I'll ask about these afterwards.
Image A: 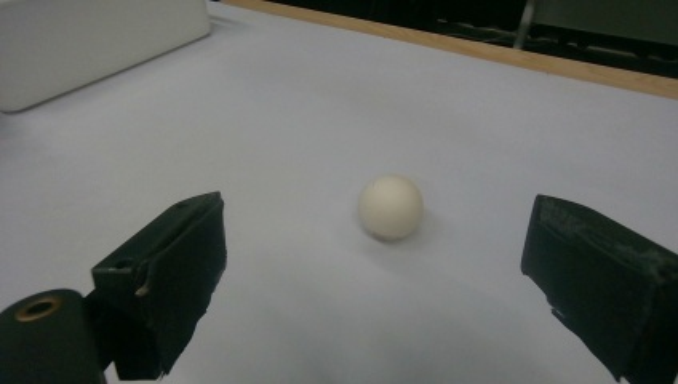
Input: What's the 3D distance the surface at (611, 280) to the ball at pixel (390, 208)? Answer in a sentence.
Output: The direct distance between the surface at (611, 280) and the ball at pixel (390, 208) works out to 13.5 centimetres.
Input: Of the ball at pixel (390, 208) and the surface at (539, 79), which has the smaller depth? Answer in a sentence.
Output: Between the ball at pixel (390, 208) and the surface at (539, 79), the one that comes first in depth is the ball at pixel (390, 208).
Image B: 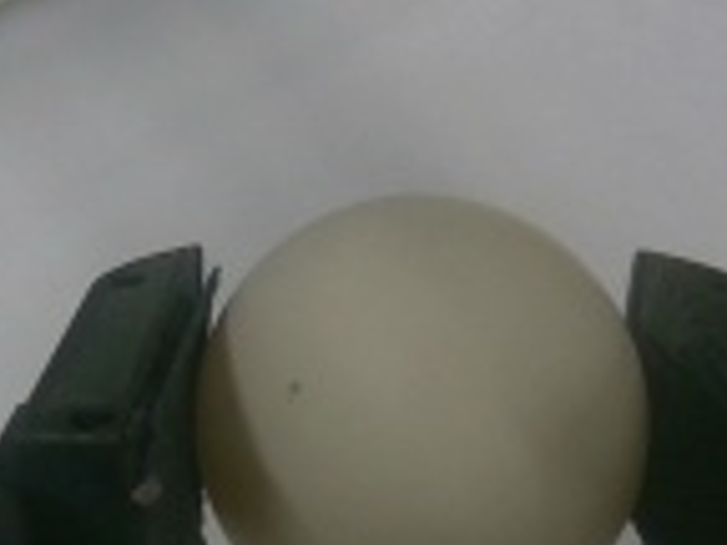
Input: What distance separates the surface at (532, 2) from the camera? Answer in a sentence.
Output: The surface at (532, 2) lies at roughly 32.4 centimetres from the camera.
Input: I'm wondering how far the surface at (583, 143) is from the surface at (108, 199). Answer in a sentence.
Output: The Euclidean distance from the surface at (108, 199) to the surface at (583, 143) measures 13.1 centimetres.
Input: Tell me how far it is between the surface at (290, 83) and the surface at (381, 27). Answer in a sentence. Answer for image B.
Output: The surface at (290, 83) and the surface at (381, 27) are 3.2 centimetres apart.
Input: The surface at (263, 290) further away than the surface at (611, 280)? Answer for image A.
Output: yes
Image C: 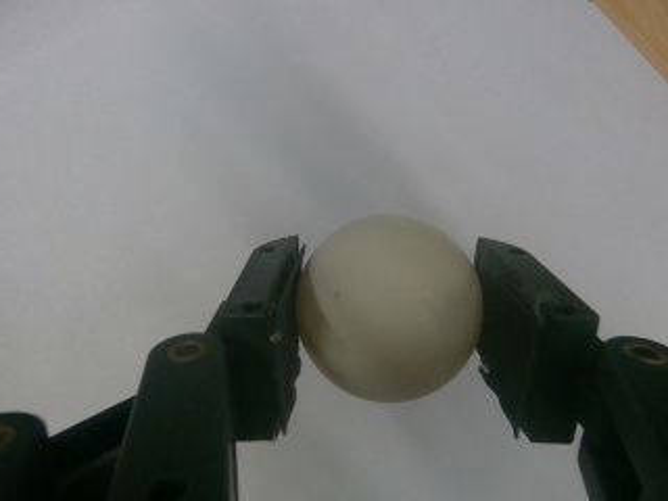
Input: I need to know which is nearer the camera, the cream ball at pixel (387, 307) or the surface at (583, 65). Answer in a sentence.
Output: Looking at the cream ball at pixel (387, 307) and the surface at (583, 65), what sits nearer the lens is the cream ball at pixel (387, 307).
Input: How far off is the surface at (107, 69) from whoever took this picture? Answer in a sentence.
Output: The camera is separated from the surface at (107, 69) by 23.2 centimetres.
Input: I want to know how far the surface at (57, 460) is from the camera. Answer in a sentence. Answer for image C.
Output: The z-distance from the camera to the surface at (57, 460) is 6.1 centimetres.
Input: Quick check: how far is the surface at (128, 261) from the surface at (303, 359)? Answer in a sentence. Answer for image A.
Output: The segment joining the surface at (128, 261) and the surface at (303, 359) has a length of 13.2 centimetres.
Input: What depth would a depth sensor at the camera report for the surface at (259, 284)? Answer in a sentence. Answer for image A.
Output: Looking through the camera, the surface at (259, 284) is about 20.2 centimetres away.
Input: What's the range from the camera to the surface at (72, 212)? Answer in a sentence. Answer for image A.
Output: The camera is separated from the surface at (72, 212) by 25.1 centimetres.
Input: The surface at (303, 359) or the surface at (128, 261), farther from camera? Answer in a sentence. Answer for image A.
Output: As for the surface at (303, 359) and the surface at (128, 261), the farther away is the surface at (303, 359).
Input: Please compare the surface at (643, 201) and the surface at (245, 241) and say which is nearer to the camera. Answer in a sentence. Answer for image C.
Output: Out of the surface at (643, 201) and the surface at (245, 241), closest to the camera is the surface at (245, 241).
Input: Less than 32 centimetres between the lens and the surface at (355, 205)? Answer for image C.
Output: yes
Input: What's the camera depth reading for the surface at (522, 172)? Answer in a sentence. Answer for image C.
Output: Looking through the camera, the surface at (522, 172) is about 25.8 centimetres away.
